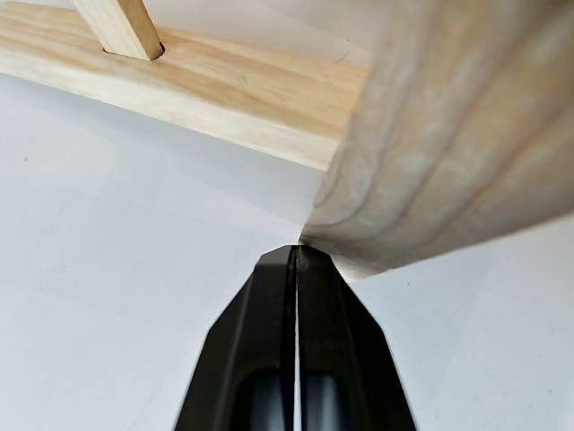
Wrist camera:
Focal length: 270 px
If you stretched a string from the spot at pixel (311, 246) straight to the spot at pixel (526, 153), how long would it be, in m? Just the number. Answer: 0.059
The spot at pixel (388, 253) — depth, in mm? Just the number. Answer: 81
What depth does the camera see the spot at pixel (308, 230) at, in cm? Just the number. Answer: 8.7
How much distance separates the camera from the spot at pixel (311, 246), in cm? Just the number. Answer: 8.9
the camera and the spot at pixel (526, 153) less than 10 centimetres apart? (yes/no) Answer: Yes.
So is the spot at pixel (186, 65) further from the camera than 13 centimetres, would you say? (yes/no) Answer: No.
